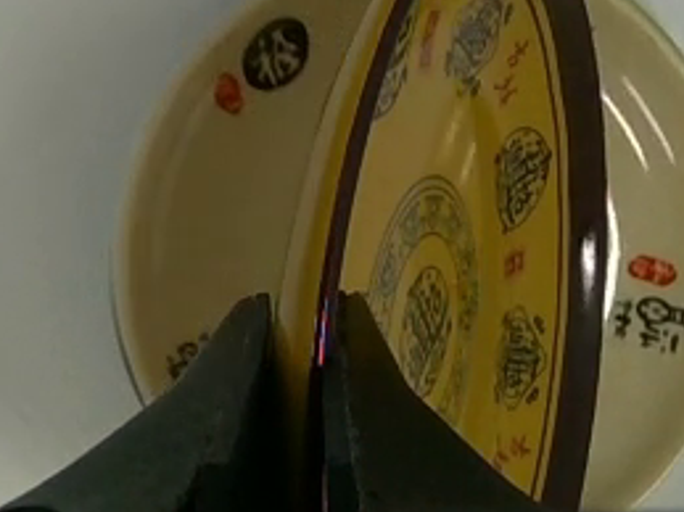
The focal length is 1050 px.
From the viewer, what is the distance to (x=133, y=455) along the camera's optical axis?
0.089 meters

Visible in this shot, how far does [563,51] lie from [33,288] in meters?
0.135

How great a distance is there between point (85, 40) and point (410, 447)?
18.1cm

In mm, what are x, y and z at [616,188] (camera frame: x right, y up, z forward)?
(69, 17, 261)

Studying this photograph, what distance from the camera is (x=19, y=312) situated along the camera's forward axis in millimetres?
245

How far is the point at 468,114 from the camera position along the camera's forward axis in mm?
180

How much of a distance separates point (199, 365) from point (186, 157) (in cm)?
12.6

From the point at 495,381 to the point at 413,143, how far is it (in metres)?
0.048

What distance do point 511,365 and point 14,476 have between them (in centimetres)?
12.7

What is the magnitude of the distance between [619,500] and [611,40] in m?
0.113

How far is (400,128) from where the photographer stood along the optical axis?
0.161 meters

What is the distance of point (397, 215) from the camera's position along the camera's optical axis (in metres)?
0.165

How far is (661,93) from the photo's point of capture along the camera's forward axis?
25.8 centimetres

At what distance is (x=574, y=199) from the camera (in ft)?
0.611

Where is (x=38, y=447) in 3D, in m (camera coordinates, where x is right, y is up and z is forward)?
(-0.071, -0.045, 0.249)

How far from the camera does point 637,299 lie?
26.1cm

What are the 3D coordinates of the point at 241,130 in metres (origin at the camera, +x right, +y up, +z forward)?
(-0.023, 0.029, 0.239)

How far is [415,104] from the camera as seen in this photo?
0.166 metres
